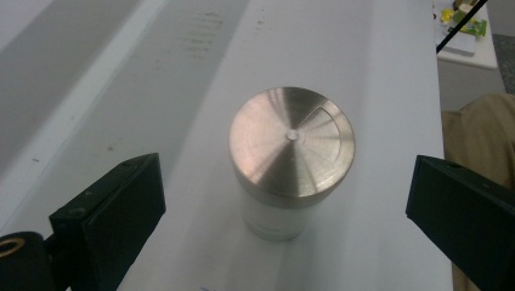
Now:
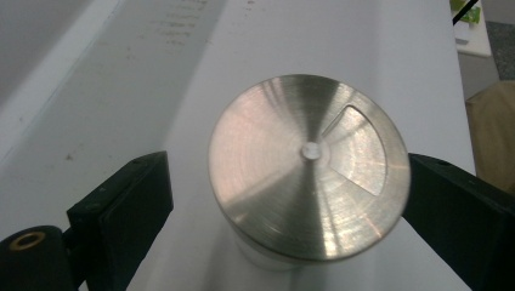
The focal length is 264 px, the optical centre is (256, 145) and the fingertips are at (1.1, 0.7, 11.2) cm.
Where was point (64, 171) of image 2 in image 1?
[107, 159]
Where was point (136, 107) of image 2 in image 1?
[163, 109]
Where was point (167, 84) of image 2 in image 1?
[188, 91]
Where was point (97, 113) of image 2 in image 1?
[132, 113]
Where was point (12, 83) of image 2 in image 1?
[64, 88]
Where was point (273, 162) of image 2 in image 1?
[268, 141]
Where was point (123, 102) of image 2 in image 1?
[153, 105]
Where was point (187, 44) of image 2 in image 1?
[206, 58]
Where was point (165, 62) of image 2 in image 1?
[187, 73]
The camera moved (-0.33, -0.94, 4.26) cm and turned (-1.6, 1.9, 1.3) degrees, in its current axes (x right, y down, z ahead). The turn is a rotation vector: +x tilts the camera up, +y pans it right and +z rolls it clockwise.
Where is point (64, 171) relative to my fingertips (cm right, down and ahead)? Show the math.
Same point in image 1: (107, 159)
Lens distortion: small
With the camera's turn undone = (107, 159) rotated by (1.6, -1.9, -1.3) degrees = (96, 155)
Parallax in x = 96 - 64 = 32 px
Pixels from centre = 96 - 256 = -160 px
Depth = (focal length * move right - pixels from centre * move ahead) / parallax = (264 * (-0.33) - (-160) * 4.26) / 32 = (-87.12 - (-681.6)) / 32 = 594.48 / 32 = 18.6 cm
Right of the camera = (x - centre x) * depth / focal length = (64 - 256) * 18.6 / 264 = -13.5 cm
Down from the camera = (y - centre y) * depth / focal length = (171 - 145) * 18.6 / 264 = 1.8 cm
Offset = (right, down, depth) - fingertips = (-13.5, 1.8, 18.6) - (1.1, 0.7, 11.2) = (-14.6, 1.1, 7.4) cm
Between the fingers? no
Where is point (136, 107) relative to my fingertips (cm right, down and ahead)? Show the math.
Same point in image 1: (163, 109)
Lens distortion: small
With the camera's turn undone = (163, 109) rotated by (1.6, -1.9, -1.3) degrees = (152, 103)
Parallax in x = 152 - 136 = 16 px
Pixels from centre = 152 - 256 = -104 px
Depth = (focal length * move right - pixels from centre * move ahead) / parallax = (264 * (-0.33) - (-104) * 4.26) / 16 = (-87.12 - (-443.04)) / 16 = 355.92 / 16 = 22.2 cm
Right of the camera = (x - centre x) * depth / focal length = (136 - 256) * 22.2 / 264 = -10.1 cm
Down from the camera = (y - centre y) * depth / focal length = (107 - 145) * 22.2 / 264 = -3.2 cm
Offset = (right, down, depth) - fingertips = (-10.1, -3.2, 22.2) - (1.1, 0.7, 11.2) = (-11.2, -3.9, 11.0) cm
Between the fingers? no
